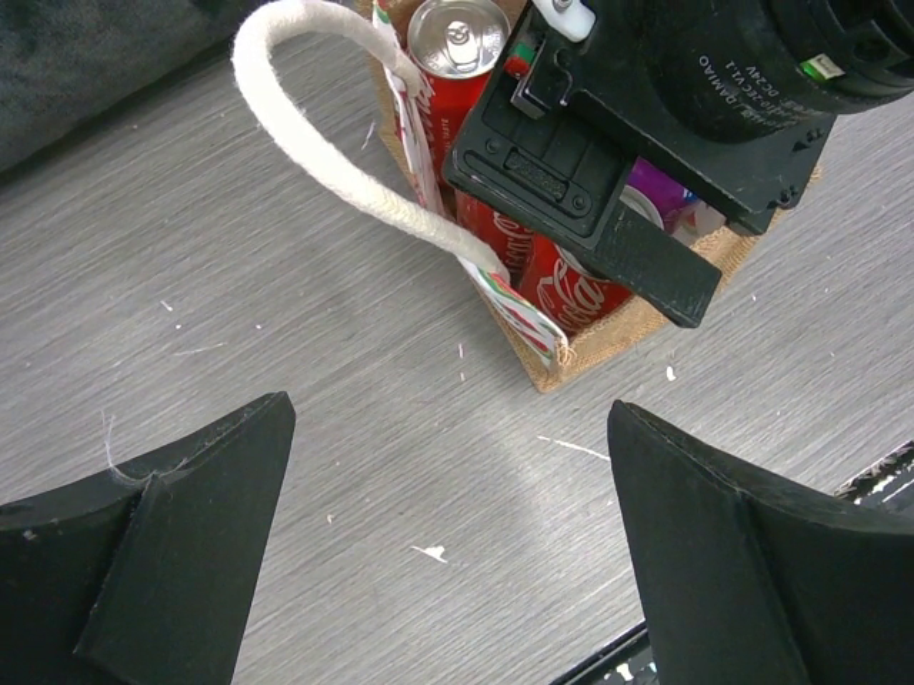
the cream loop handle horizontal offset from tool tip = left: 0.051 m
axial distance tip to the red can at column 454, row 36 = 0.224 m
the cream loop handle forward distance from tips along the gripper's axis = 0.101 m
